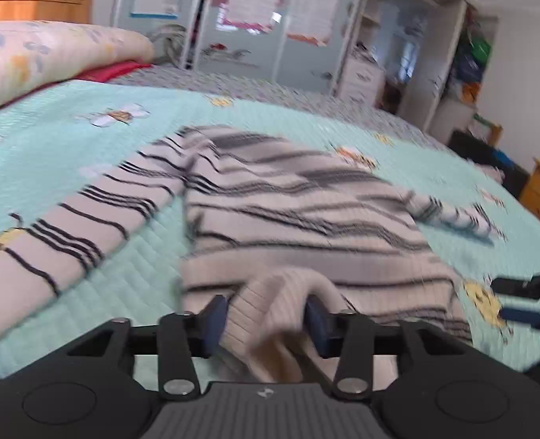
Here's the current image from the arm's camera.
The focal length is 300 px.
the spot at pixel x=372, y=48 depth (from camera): 2.474 m.
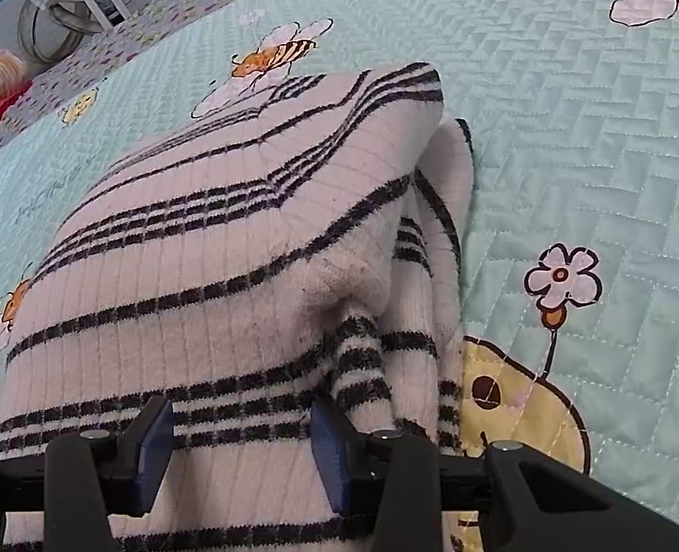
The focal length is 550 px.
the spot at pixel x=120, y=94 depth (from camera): 0.719 m.
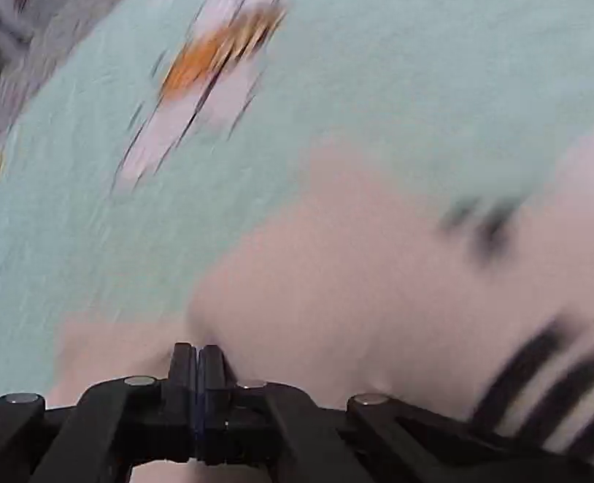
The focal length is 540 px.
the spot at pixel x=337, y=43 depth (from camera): 0.222 m.
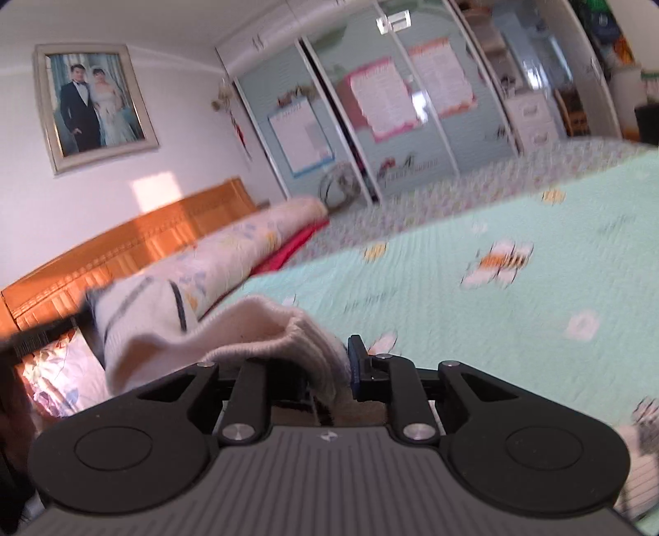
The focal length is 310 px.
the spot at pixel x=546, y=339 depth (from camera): 0.306 m.
